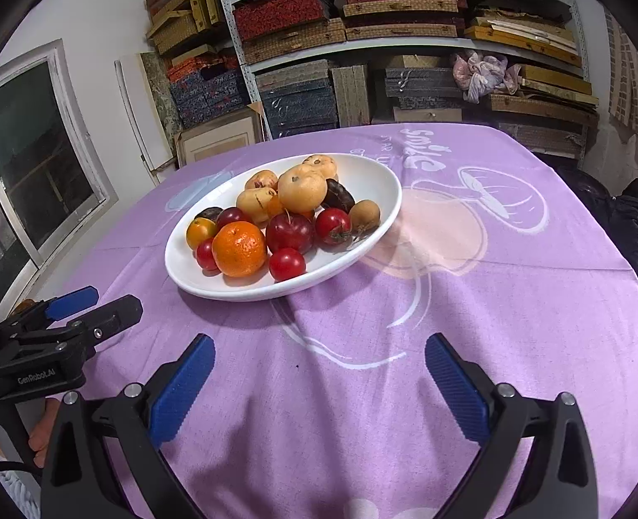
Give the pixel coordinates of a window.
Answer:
(35, 165)

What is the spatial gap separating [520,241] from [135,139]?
1.731m

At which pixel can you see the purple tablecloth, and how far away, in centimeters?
(511, 290), 16.0 centimeters

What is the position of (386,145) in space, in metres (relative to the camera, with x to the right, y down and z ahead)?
(0.126, -0.211, 0.433)

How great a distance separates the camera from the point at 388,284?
194 mm

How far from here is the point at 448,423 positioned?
10.9 cm

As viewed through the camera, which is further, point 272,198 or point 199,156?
point 199,156

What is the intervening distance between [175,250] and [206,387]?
15.7 centimetres

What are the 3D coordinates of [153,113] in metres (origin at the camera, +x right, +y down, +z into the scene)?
(-1.039, -0.920, 1.174)

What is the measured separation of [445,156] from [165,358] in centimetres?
46.2

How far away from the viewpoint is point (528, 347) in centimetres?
12.3

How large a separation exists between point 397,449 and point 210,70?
6.129 feet

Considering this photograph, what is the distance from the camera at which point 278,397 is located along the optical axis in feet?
0.469

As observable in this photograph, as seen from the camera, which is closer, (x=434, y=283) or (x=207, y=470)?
(x=207, y=470)

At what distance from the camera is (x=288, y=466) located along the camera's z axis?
0.356ft

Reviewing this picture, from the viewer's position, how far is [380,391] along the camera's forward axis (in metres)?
0.134

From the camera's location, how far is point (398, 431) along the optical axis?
0.372 ft

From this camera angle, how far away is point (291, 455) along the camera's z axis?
0.372 ft

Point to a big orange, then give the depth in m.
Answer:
(239,249), 0.197 m

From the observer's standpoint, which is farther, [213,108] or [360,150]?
[213,108]

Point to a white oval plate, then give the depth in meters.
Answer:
(373,177), 0.275 meters
